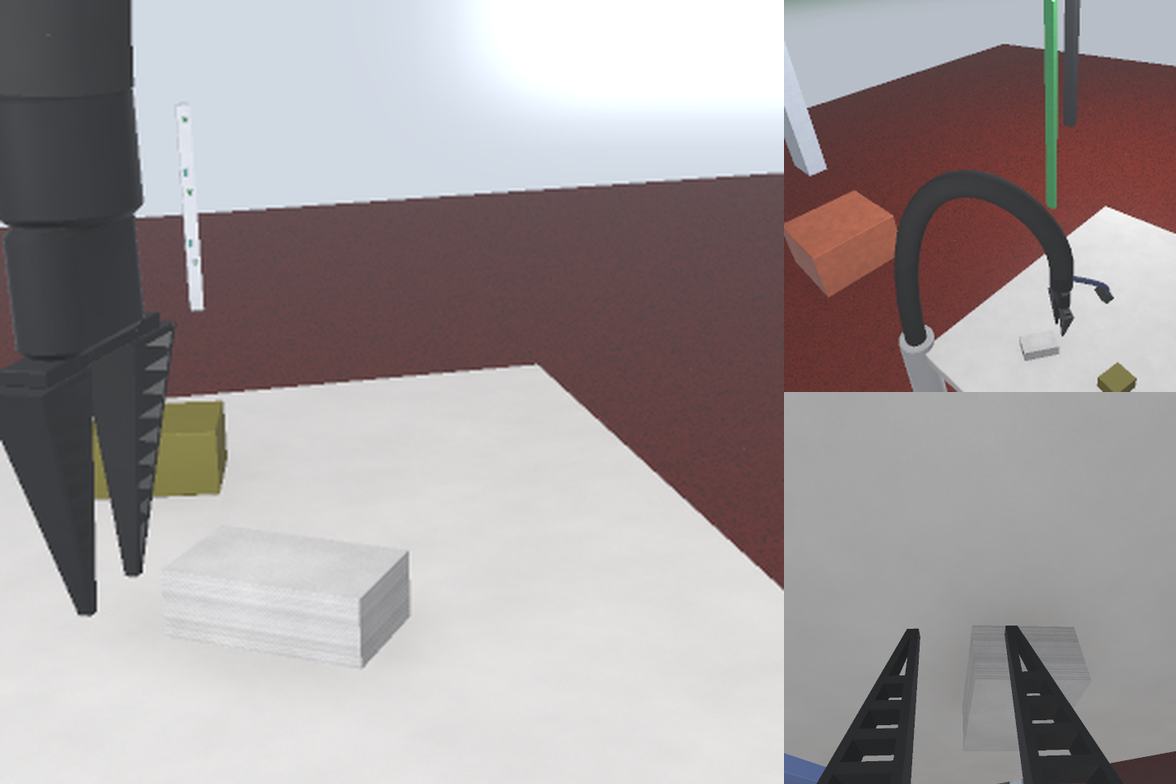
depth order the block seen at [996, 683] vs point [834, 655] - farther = point [834, 655]
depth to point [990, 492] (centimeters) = 10.8
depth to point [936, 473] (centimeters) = 10.2
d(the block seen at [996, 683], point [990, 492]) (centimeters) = 7.9
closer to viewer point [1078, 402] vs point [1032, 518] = point [1078, 402]
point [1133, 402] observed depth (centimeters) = 9.2
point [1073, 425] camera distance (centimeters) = 9.5
